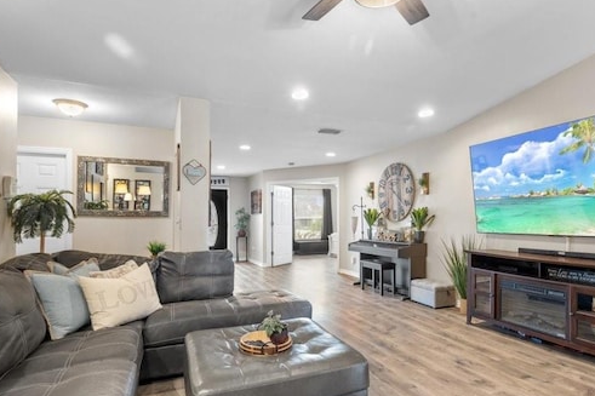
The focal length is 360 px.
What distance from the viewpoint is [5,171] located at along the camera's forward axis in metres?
3.10

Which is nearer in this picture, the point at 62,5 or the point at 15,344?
the point at 15,344

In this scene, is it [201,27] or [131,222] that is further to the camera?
[131,222]

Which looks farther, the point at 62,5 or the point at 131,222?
the point at 131,222

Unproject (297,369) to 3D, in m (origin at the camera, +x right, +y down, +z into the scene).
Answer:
(0.00, 0.84, 1.70)

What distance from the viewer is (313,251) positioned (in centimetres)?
1105

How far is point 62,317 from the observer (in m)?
2.25

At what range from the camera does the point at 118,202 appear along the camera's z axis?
4623 millimetres

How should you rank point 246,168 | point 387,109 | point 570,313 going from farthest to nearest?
point 246,168
point 387,109
point 570,313

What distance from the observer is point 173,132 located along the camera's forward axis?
497 centimetres

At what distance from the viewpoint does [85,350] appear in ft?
6.40

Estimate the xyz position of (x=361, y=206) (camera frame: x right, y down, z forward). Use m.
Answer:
(1.26, 0.18, 6.93)

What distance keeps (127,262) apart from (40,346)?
3.33 ft

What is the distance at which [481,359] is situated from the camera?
287 centimetres

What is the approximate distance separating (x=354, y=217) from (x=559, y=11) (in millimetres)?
4816

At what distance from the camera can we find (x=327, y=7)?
82.2 inches

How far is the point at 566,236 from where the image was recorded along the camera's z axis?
3.34 meters

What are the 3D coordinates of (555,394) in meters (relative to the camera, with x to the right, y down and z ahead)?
(1.75, 1.33, 2.27)

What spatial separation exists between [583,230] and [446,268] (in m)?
1.87

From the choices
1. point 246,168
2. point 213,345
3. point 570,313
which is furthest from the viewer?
point 246,168

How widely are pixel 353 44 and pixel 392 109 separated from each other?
1.47 meters

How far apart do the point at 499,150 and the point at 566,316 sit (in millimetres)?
1850

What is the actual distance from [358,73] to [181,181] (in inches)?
81.7
